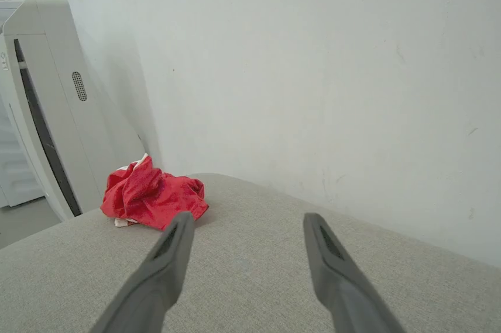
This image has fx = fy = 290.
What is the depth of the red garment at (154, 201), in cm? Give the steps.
Physical span: about 8.7 cm
Edge pixels: (149, 226), (162, 172)
Apparent span = sqrt((162 - 149)^2 + (226 - 172)^2) = 56 px
Depth = focal length * physical span / apparent span = 290 * 8.7 / 56 = 45.1 cm
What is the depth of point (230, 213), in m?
0.45
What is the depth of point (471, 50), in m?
0.37
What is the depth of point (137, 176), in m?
0.42
